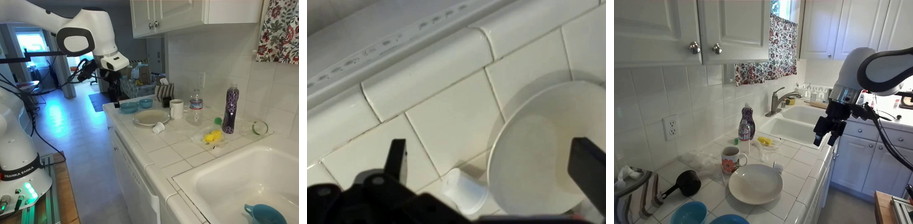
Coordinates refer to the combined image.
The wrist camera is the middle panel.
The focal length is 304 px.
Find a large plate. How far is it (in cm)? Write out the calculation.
Pixel: (525, 163)
Edge pixels: (505, 212), (601, 87)
Span in the image = sqrt((601 - 505)^2 + (212 - 87)^2) = 158 px
True span: about 21.4 cm
Distance from the camera = focal length * true span / span in the image = 304 * 21.4 / 158 = 41.2 cm
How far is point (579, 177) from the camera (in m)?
0.149
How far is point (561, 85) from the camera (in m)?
0.393
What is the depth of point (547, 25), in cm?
36.4
